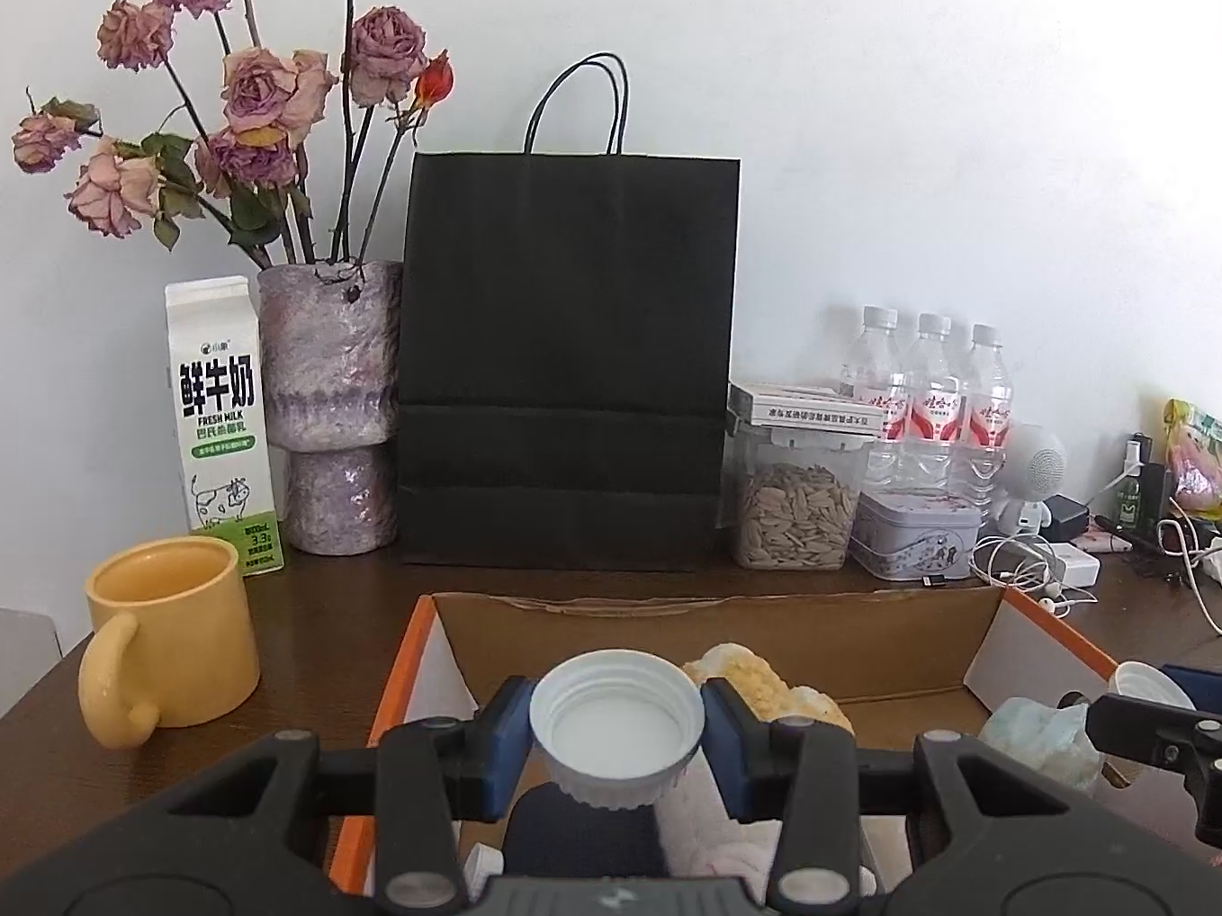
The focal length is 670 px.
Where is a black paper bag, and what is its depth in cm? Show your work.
Position in the image: (566, 360)
Edge pixels: (397, 351), (729, 366)
Size in the image = √((729 − 397)² + (366 − 351)²) = 332 px
Physical size ≈ 25.3 cm
Depth = focal length × physical size ÷ size in the image = 670 × 25.3 ÷ 332 = 51.1 cm
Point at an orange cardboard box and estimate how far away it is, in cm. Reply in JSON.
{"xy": [395, 693], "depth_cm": 23.2}
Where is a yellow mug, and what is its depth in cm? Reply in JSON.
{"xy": [170, 630], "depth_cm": 27.8}
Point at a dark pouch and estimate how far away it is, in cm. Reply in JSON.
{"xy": [579, 837], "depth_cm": 22.0}
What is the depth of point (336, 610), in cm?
44.5
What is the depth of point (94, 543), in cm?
61.8
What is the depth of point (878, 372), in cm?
59.2
